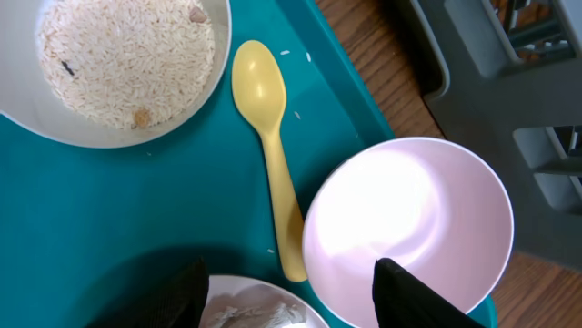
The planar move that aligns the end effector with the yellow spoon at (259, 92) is 0.019 meters to the left and 0.031 meters up.
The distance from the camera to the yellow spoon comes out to 0.184 meters.
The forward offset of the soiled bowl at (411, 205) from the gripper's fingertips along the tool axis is 0.099 meters.
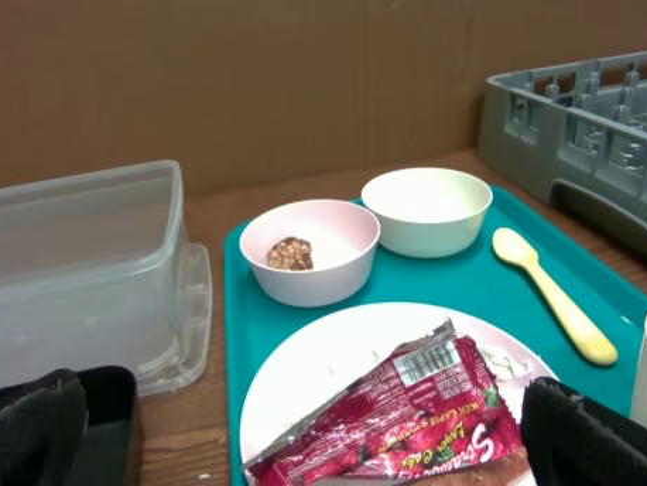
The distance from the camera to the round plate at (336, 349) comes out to 0.308 meters.
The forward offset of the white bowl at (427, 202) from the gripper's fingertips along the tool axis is 0.370 meters.
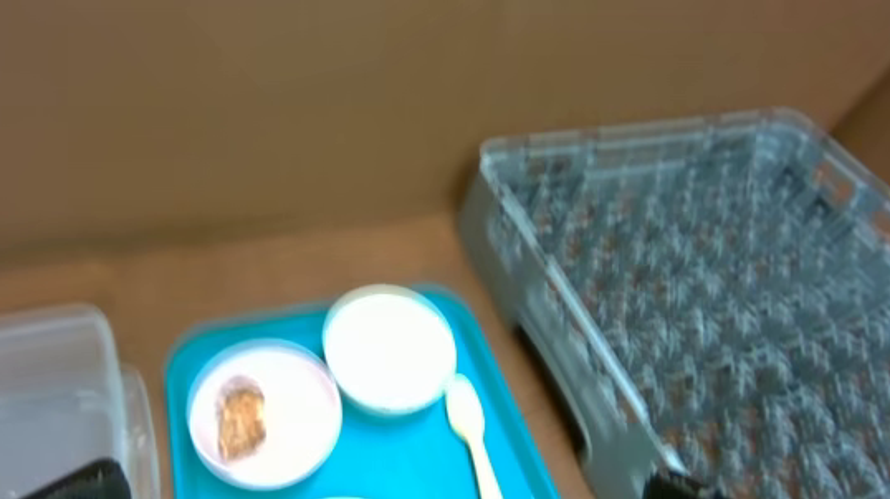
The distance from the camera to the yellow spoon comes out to 0.503 meters.
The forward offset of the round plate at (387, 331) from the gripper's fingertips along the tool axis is 0.390 meters.
